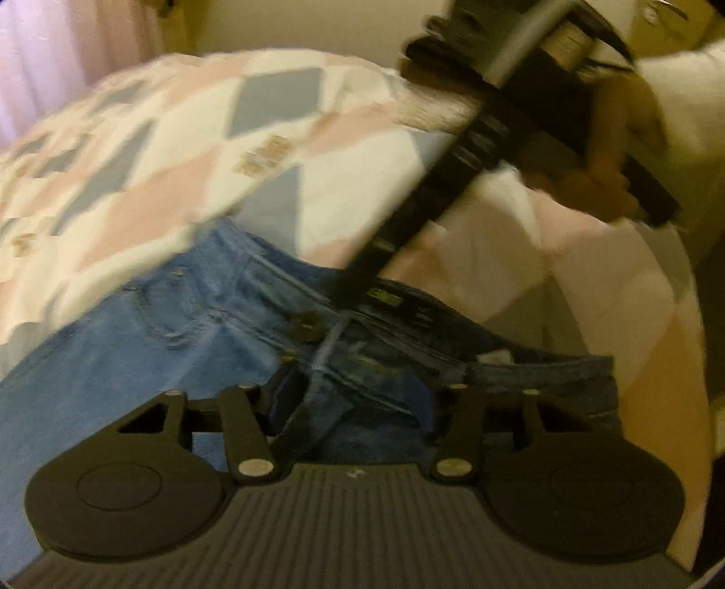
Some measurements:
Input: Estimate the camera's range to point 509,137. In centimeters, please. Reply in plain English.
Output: Somewhere near 11 centimetres.
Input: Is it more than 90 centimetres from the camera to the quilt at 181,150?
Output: no
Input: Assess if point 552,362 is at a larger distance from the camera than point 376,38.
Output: no
